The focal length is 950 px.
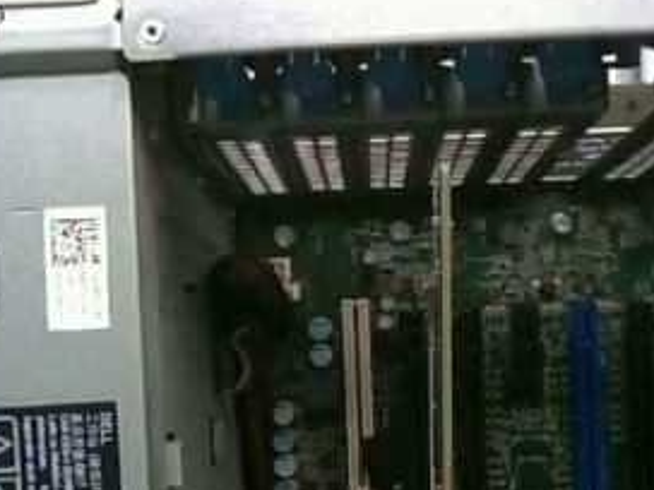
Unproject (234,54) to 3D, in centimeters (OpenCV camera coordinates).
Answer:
(-1.9, -3.9, 20.2)

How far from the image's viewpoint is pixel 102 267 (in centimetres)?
20.2

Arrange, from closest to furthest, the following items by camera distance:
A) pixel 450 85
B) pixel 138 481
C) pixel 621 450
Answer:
pixel 138 481 → pixel 450 85 → pixel 621 450

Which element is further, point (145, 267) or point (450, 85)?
point (450, 85)

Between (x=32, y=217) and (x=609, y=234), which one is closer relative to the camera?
(x=32, y=217)

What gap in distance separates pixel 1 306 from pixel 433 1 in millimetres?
110

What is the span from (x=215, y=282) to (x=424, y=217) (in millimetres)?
94

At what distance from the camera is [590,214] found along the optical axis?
13.49 inches

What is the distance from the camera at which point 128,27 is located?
20.3 centimetres

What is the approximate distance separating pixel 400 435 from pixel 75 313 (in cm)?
15.8

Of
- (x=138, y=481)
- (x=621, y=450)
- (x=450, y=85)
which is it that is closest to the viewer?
(x=138, y=481)

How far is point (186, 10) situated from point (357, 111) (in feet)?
0.18

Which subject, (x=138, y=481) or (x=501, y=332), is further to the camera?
(x=501, y=332)

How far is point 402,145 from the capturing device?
267 millimetres

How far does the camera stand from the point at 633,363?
33.0 centimetres

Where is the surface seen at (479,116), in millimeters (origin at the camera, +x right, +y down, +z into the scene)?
(38, -32, 240)

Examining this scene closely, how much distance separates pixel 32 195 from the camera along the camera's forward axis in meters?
0.20

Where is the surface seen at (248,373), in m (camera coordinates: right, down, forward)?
(-0.024, 0.041, 0.298)

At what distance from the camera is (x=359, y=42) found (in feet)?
0.66

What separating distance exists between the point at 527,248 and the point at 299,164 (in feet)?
0.33

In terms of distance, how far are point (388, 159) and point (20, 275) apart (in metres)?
0.12

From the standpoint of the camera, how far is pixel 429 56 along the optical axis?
0.767ft

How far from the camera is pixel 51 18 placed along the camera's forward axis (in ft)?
0.68
